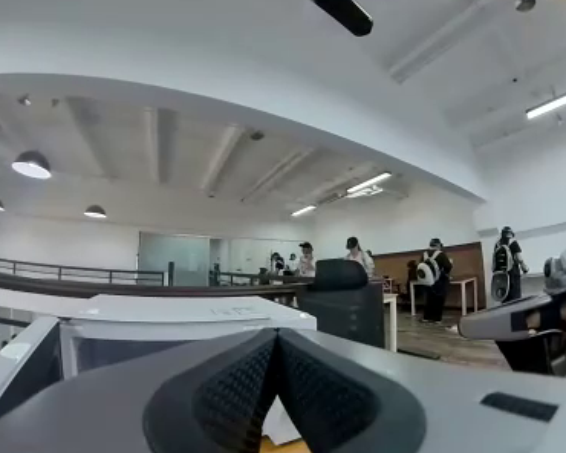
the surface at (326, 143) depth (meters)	1.90
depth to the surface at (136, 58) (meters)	1.12
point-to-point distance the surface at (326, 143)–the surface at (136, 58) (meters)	1.56
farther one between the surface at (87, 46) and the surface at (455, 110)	surface at (455, 110)
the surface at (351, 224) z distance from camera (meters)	6.01
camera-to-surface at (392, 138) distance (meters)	2.23
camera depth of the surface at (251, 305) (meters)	0.51
